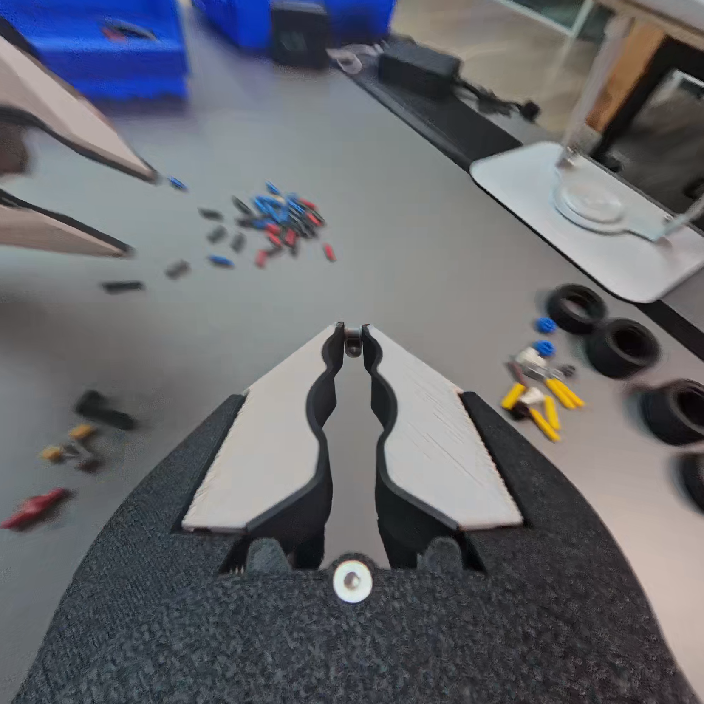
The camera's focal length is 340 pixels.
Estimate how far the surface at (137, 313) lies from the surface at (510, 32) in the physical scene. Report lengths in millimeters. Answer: 3968 mm.
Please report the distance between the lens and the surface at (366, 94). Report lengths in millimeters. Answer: 458 mm.
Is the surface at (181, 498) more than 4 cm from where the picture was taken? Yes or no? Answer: Yes.
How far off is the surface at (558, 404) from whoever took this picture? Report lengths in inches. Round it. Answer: 9 in.
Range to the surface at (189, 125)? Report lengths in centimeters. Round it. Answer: 37 cm.
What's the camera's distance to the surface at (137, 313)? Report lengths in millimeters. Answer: 239 mm.
